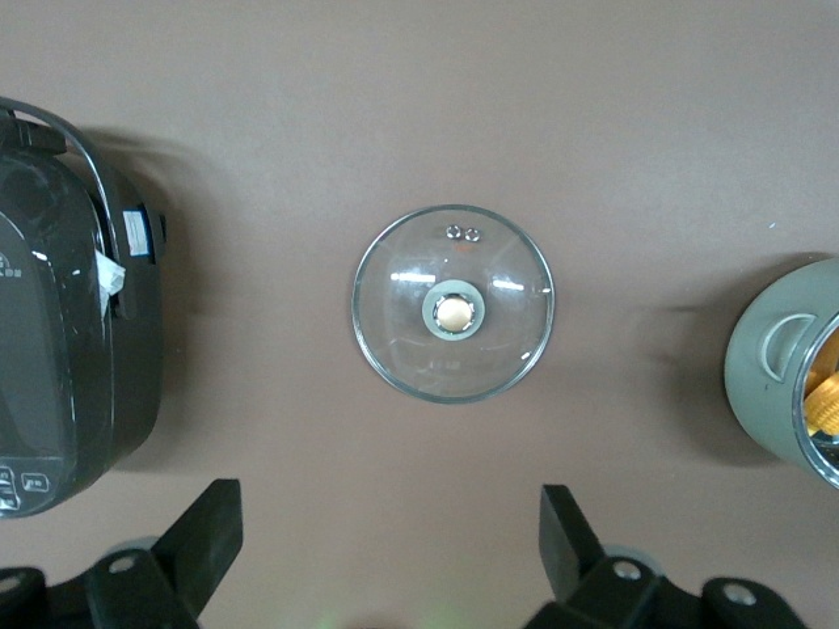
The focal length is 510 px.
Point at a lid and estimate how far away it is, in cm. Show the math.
Pixel: (452, 294)
Opposite edges: (353, 292), (552, 315)
Size in the image = √((552 - 353)² + (315 - 292)²) = 200 px
Actual size ≈ 23.9 cm
Distance = focal length · actual size / size in the image = 510 · 23.9 / 200 = 60.9 cm
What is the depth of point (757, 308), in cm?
56.9
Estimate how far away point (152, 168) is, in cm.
58.1
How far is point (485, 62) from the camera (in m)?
0.560
